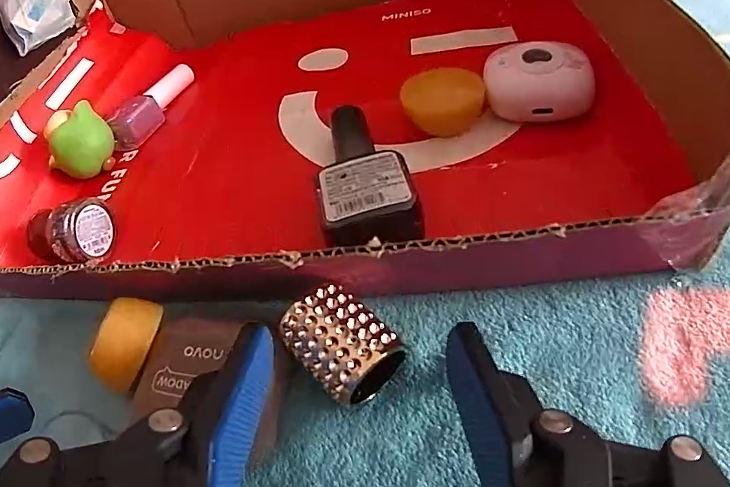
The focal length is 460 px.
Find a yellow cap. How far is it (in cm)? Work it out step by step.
Position in the image: (441, 101)
Opposite edges: (400, 102), (486, 102)
Span in pixels = 486 − 400 = 86 px
True span ≈ 3.7 cm
Depth = focal length × true span / span in pixels = 460 × 3.7 / 86 = 19.8 cm
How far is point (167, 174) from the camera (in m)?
0.228
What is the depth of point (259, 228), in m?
0.184
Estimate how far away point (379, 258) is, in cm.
11.4
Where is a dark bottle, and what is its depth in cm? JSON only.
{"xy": [366, 188], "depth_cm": 15.5}
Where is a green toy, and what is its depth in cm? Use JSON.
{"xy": [79, 143], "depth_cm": 23.3}
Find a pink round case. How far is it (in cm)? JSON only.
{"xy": [539, 80], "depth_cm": 17.4}
